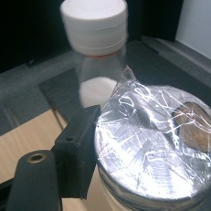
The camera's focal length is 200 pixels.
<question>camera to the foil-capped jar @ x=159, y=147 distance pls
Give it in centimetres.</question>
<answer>It's 8.1 cm away.</answer>
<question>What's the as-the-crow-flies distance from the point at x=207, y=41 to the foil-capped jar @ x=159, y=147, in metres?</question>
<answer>My estimate is 1.761 m.</answer>
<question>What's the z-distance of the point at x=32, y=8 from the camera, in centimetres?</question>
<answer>Close to 142.1 cm.</answer>
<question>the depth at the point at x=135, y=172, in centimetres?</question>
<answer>It's about 7.6 cm away.</answer>
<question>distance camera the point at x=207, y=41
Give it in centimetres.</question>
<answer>Somewhere near 153.8 cm.</answer>
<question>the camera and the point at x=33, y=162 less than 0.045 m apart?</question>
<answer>no</answer>
